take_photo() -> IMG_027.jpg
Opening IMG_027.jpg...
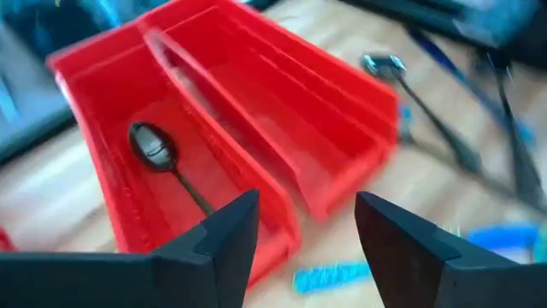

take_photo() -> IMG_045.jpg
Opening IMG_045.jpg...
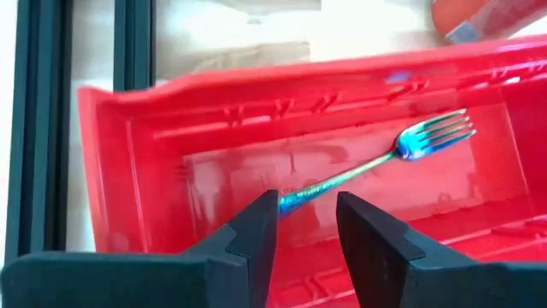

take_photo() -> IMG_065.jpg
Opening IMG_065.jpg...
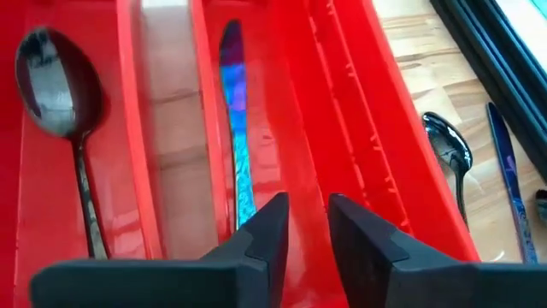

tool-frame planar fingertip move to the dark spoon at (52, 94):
0.14 m to the left / 0.03 m up
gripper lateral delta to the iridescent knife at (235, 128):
0.04 m to the left
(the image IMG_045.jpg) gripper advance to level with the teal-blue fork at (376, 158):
0.10 m
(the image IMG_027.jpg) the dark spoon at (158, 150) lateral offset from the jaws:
0.14 m to the left
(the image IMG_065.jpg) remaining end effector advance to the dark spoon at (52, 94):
0.06 m
